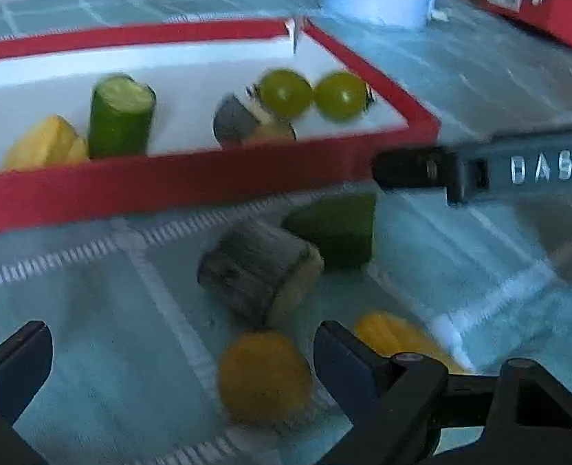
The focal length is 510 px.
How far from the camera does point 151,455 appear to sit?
0.466ft

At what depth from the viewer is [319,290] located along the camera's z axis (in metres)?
0.214

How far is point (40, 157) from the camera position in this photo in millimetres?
211

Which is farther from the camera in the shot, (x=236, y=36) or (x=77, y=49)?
(x=236, y=36)

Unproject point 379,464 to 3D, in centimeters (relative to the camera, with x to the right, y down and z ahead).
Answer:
(1.4, 3.3, 6.8)

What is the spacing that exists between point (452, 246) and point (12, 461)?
9.02 inches

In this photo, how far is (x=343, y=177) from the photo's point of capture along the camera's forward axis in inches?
10.67

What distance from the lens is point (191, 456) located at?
5.69 inches

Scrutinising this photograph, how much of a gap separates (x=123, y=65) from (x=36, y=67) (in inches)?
2.61

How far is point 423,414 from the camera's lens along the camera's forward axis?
0.083m

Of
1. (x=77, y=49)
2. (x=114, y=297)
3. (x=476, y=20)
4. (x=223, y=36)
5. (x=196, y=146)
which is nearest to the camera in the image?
(x=114, y=297)

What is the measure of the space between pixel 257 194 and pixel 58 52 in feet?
0.665

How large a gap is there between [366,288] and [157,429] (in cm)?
10.8

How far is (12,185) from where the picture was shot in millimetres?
191

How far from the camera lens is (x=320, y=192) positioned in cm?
27.0

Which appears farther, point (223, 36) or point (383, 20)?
point (383, 20)

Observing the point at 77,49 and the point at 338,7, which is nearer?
the point at 77,49

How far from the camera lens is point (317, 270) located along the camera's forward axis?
0.628ft

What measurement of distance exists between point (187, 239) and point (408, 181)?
0.099m

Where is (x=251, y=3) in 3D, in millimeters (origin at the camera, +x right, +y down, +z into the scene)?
(-34, -277, 583)

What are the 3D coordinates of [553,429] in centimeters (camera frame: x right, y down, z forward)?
(4.5, 3.2, 7.2)

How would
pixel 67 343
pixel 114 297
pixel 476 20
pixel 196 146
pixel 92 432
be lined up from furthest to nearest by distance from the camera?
pixel 476 20, pixel 196 146, pixel 114 297, pixel 67 343, pixel 92 432

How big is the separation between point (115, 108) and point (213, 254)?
105 mm
